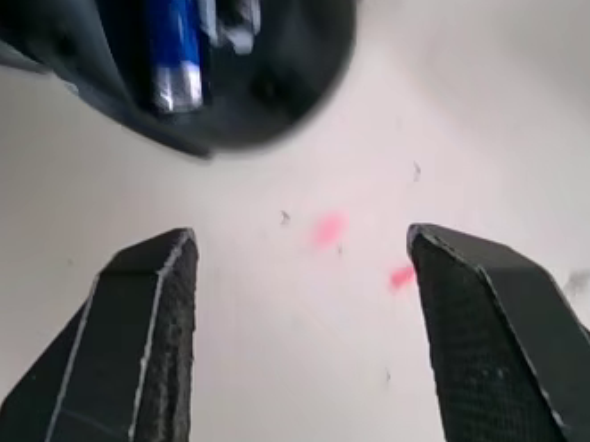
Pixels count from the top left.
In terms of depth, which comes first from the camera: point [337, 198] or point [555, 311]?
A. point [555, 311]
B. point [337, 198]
A. point [555, 311]

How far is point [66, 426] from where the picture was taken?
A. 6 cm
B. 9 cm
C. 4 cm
A. 6 cm

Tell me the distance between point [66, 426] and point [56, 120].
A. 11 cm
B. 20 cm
A. 11 cm

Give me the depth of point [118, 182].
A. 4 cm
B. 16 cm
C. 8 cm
B. 16 cm

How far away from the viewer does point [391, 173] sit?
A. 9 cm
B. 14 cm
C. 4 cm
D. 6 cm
B. 14 cm

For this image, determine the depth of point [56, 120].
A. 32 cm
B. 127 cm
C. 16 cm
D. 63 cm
C. 16 cm

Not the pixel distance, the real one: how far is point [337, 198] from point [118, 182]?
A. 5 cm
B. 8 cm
A. 5 cm

